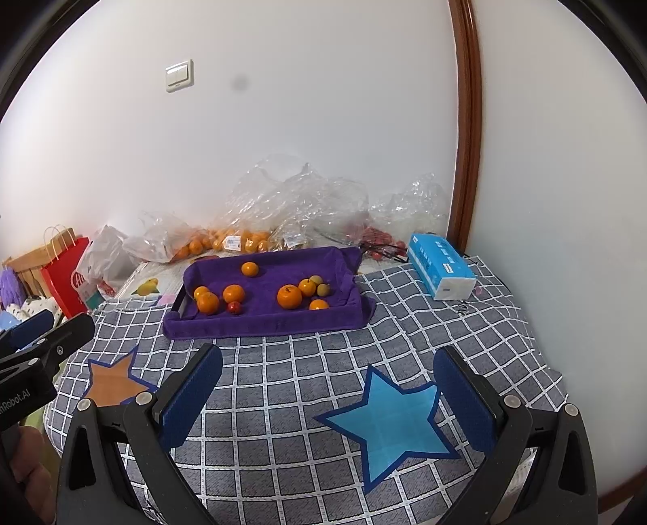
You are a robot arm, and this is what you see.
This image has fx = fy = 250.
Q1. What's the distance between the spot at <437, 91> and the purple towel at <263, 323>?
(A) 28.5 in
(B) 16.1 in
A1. (A)

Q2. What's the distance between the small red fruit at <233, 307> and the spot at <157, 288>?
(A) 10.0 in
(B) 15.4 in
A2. (A)

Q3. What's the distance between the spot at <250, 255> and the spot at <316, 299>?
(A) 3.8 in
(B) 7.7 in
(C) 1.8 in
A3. (B)

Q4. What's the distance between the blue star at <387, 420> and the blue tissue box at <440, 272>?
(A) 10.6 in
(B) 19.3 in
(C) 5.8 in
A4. (A)

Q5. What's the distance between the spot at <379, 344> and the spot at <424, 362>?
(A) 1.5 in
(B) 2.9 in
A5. (B)

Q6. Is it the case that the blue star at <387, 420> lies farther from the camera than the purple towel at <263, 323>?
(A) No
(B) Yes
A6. (A)

